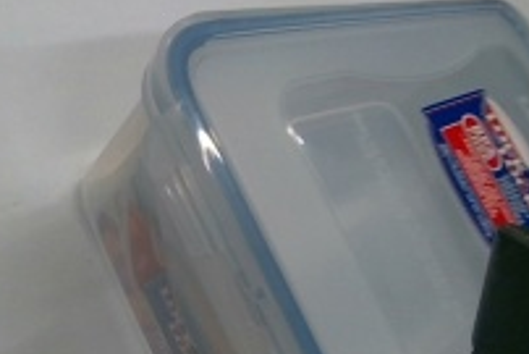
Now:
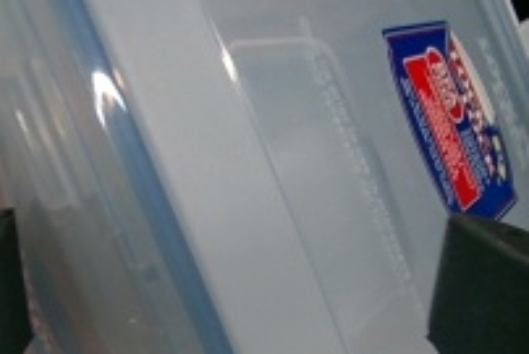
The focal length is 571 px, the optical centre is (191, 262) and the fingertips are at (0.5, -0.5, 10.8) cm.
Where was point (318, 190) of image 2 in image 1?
[378, 232]
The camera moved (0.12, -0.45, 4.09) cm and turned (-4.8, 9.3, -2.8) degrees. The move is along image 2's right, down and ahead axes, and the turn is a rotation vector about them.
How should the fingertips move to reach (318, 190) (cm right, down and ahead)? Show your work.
Match in image 1: (378, 232)
Lens distortion: small
Without the rotation = (378, 232) rotated by (4.8, -9.3, 2.8) degrees = (283, 192)
Disparity in x = 283 − 318 = -35 px
Pixels from centre = 283 − 191 = 92 px
Depth = (focal length × move right − pixels from centre × move ahead) ÷ disparity = (571 × 0.12 − 92 × 4.09) ÷ (-35) = (68.52 − 376.28) ÷ (-35) = -307.76 ÷ (-35) = 8.8 cm
Right of the camera = (x − centre x) × depth ÷ focal length = (318 − 191) × 8.8 ÷ 571 = 2.0 cm
Down from the camera = (y − centre y) × depth ÷ focal length = (190 − 262) × 8.8 ÷ 571 = -1.1 cm
From the fingertips = (right, down, depth) − fingertips = (2.0, -1.1, 8.8) − (0.5, -0.5, 10.8) = (1.5, -0.6, -2.0) cm
Would closing now pinch that exact spot? maybe
